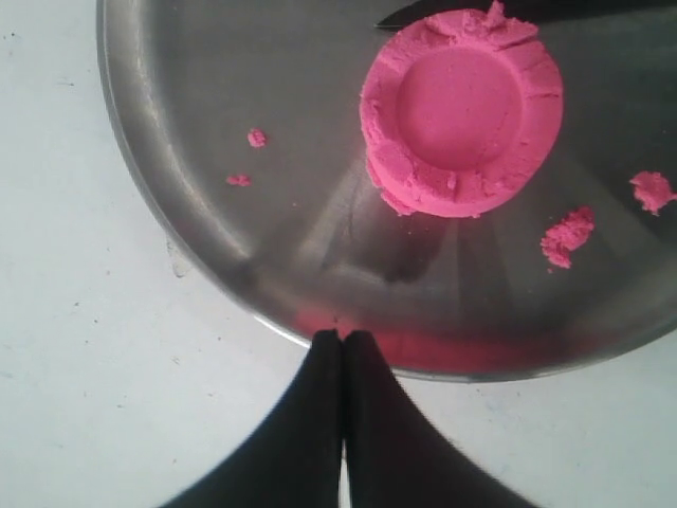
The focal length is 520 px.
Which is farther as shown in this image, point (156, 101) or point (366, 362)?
point (156, 101)

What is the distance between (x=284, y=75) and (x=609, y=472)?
7.23 inches

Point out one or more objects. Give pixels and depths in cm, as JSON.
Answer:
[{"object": "round steel plate", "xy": [191, 212], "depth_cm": 19.8}, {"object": "pink dough", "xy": [460, 111], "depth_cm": 16.3}]

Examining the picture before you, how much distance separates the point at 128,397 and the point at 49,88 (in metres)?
0.13

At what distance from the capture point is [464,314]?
0.18 m

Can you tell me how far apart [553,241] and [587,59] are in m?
0.07

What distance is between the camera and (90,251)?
0.699 ft

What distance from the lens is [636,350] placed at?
18.0 cm

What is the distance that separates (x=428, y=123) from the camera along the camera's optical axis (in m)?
0.17

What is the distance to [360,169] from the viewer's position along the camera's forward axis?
0.641ft

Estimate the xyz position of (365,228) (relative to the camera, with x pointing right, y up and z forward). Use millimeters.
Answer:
(10, 1, 194)

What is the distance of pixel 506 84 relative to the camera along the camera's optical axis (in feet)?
0.53

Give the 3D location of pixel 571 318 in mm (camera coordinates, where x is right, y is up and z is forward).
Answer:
(80, -30, 178)

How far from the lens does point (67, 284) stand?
8.41 inches

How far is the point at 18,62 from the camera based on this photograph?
0.725ft

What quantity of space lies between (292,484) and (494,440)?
0.477 feet

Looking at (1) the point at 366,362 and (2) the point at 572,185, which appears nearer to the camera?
(1) the point at 366,362

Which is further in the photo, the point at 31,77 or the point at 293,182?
the point at 31,77
